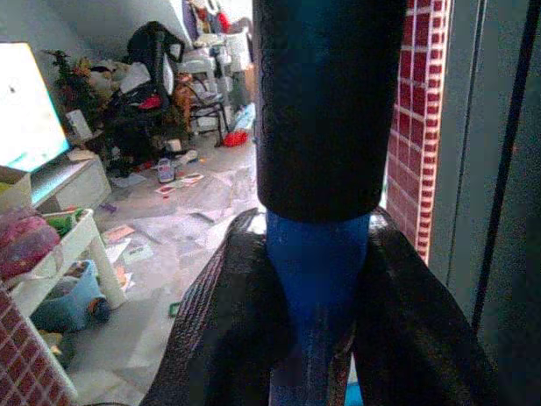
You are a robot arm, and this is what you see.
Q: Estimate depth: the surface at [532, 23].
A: 17.4 inches
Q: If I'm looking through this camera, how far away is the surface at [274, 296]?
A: 2.6 inches
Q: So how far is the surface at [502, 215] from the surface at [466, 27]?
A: 12.1 inches
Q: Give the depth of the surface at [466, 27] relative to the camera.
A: 17.8 inches
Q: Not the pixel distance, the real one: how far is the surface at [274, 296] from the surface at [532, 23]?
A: 21.9 inches
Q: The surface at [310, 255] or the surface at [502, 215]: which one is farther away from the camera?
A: the surface at [502, 215]
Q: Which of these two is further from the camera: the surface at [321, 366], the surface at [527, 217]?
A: the surface at [527, 217]
